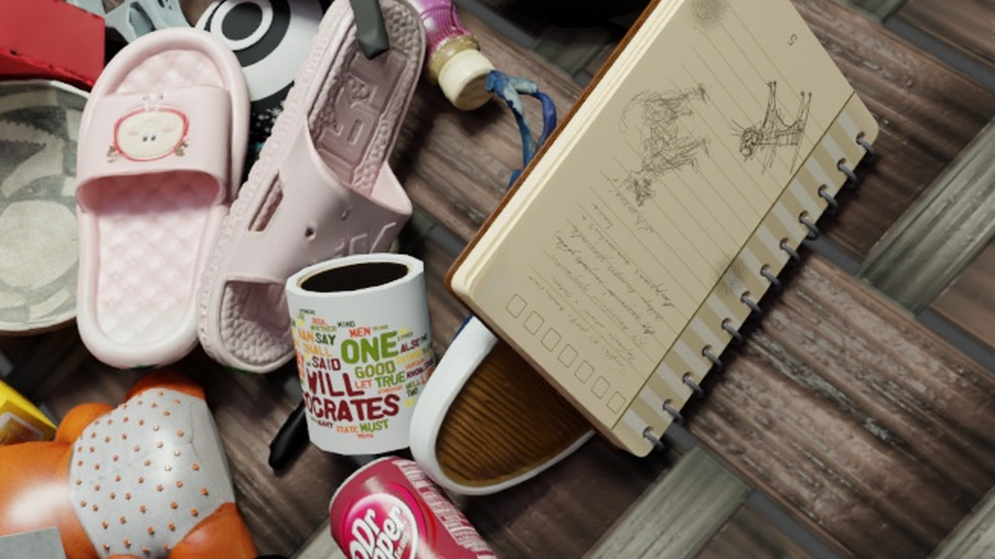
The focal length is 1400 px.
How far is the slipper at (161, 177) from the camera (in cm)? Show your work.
Edge pixels: (167, 29), (152, 368)
Real size across the view ≈ 20.2 cm
Size in the image = √((167 − 152)² + (368 − 29)²) = 339 px
Distance = focal length × real size ÷ size in the image = 1400 × 20.2 ÷ 339 = 83.4 cm
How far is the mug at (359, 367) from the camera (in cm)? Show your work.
Edge pixels: (359, 255), (359, 456)
Real size across the view ≈ 11.1 cm
Size in the image = 456 − 255 = 201 px
Distance = focal length × real size ÷ size in the image = 1400 × 11.1 ÷ 201 = 77.3 cm
